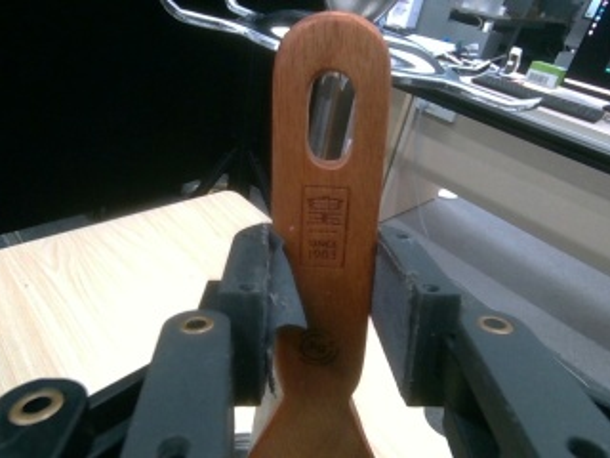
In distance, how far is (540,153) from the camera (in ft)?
4.48

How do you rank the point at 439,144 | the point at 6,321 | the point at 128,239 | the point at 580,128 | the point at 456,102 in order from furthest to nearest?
the point at 439,144 > the point at 580,128 > the point at 456,102 > the point at 128,239 > the point at 6,321

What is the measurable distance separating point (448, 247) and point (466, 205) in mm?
467

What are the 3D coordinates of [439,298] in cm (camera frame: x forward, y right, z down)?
(7.2, 2.3, 1.2)

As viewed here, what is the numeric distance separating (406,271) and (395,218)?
6.415ft

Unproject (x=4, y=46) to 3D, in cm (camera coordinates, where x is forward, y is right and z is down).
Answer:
(73.6, -56.0, -34.0)

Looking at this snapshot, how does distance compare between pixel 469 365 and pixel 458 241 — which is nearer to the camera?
pixel 469 365

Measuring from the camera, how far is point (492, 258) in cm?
185.6

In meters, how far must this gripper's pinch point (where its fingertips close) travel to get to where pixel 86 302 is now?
0.51

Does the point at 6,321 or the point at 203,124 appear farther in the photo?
the point at 203,124

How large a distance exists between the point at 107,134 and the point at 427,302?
103.3cm

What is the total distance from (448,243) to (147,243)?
1533 millimetres

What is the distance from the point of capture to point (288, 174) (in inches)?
3.50

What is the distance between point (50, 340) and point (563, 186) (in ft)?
4.74

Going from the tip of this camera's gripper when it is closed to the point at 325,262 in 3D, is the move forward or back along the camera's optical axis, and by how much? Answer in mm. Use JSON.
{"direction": "back", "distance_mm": 20}

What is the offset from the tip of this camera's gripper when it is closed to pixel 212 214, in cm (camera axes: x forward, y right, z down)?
(62.5, -16.9, -3.2)

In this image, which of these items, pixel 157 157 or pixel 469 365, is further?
pixel 157 157

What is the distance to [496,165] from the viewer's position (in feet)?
4.83

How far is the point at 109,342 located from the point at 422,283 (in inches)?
19.54

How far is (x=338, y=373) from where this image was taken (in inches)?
3.75

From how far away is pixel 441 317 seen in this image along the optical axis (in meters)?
0.07

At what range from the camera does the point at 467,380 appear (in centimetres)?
6.4

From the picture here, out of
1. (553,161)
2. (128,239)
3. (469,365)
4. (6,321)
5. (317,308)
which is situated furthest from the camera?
(553,161)

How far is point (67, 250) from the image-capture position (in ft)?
1.95

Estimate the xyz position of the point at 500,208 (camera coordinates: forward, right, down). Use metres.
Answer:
(1.514, 0.694, -0.072)

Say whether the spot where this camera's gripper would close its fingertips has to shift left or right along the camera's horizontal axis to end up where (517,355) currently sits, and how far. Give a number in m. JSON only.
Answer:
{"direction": "right", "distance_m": 0.029}

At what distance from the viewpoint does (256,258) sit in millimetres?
84
